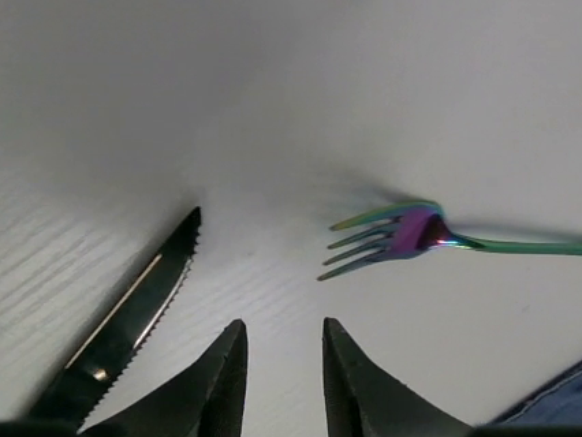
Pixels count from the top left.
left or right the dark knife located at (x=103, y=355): left
